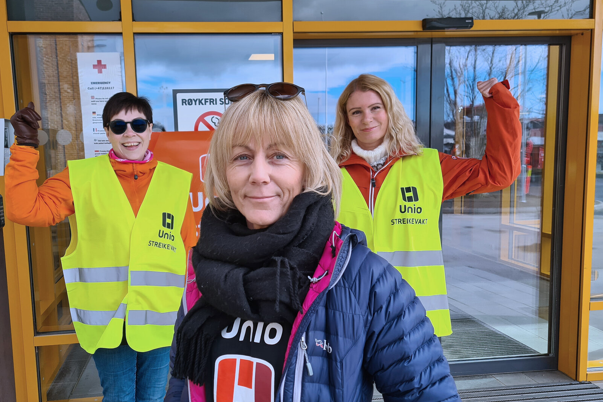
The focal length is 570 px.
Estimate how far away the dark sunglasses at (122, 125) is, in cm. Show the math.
Edge pixels: (107, 125), (149, 123)
Physical span ≈ 15.3 cm
Span in the image = sqrt((149 - 107)^2 + (125 - 123)^2) = 42 px
Distance from the camera = focal length * physical span / span in the image = 570 * 15.3 / 42 = 207.6 cm
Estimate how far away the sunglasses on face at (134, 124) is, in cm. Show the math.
Edge pixels: (106, 125), (150, 123)
Physical span ≈ 15.5 cm
Span in the image = sqrt((150 - 106)^2 + (125 - 123)^2) = 44 px
Distance from the camera = focal length * physical span / span in the image = 570 * 15.5 / 44 = 200.8 cm
